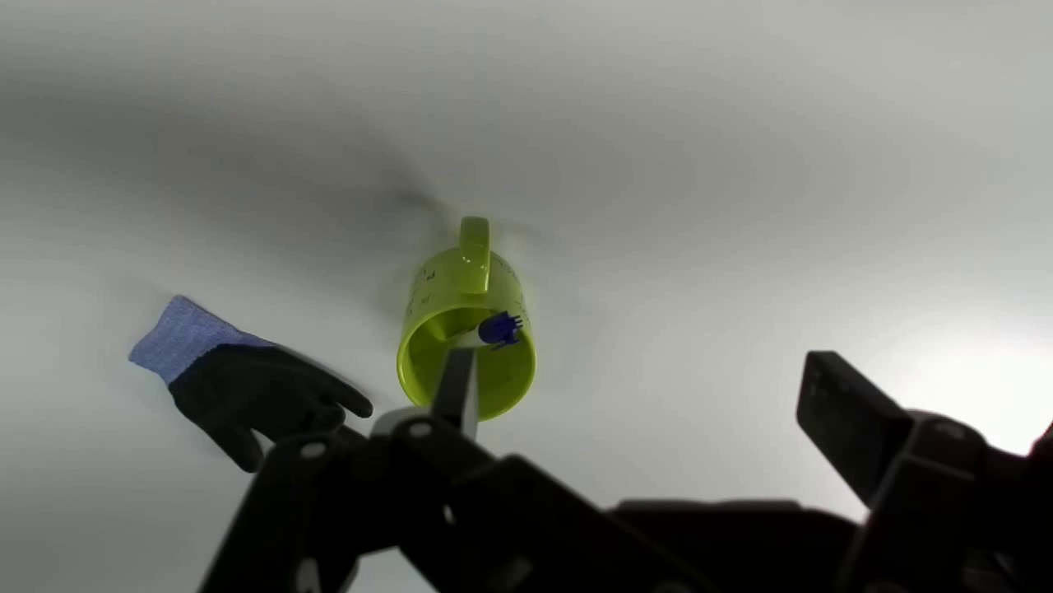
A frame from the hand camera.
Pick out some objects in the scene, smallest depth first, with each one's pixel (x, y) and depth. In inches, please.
1. yellow-green mug: [458, 288], 14.2 in
2. black and blue glove: [229, 382], 17.4 in

